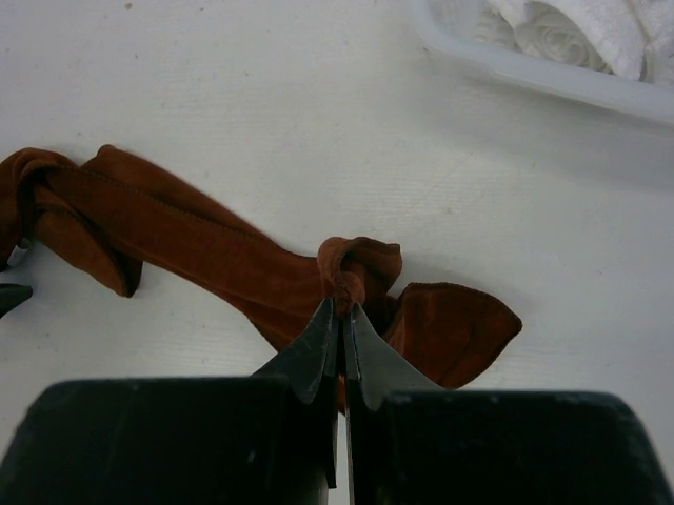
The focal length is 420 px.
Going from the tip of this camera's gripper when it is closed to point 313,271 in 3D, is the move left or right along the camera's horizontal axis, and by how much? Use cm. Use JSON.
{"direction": "left", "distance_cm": 2.5}

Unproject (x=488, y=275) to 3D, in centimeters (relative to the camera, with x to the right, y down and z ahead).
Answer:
(11.4, 1.3, 33.1)

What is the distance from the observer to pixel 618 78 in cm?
22.3

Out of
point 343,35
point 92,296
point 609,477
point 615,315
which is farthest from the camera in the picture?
point 92,296

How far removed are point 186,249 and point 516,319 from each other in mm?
275

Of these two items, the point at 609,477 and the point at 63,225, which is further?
the point at 63,225

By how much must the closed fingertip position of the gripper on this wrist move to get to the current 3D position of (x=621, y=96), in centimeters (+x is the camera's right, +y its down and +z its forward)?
(15.2, -10.6, 7.3)

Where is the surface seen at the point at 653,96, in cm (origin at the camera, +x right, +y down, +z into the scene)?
(16.6, -8.8, 22.1)

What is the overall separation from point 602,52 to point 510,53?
2.26 inches

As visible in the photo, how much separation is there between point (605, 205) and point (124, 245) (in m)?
0.40

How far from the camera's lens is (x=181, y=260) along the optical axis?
1.157 feet

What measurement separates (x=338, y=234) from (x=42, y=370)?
0.31 meters

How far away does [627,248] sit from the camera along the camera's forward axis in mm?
318

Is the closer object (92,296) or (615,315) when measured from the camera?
(615,315)

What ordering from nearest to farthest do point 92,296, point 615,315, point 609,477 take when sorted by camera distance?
point 609,477 → point 615,315 → point 92,296

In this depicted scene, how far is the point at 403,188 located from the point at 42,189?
30.9 centimetres

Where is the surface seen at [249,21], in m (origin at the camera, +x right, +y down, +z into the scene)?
(-0.084, -0.207, 0.358)

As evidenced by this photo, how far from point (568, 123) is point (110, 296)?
1.370 ft

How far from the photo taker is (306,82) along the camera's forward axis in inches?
13.82

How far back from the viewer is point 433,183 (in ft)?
1.11

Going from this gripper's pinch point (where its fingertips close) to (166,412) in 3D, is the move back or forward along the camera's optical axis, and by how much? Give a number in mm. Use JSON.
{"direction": "back", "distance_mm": 117}

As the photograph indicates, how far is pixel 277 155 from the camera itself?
354 mm

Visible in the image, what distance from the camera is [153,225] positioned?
35.2 cm

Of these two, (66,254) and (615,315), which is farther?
(66,254)

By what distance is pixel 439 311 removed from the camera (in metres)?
0.33

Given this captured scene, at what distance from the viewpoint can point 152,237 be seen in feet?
1.16

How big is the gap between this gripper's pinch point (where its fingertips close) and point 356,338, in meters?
0.05
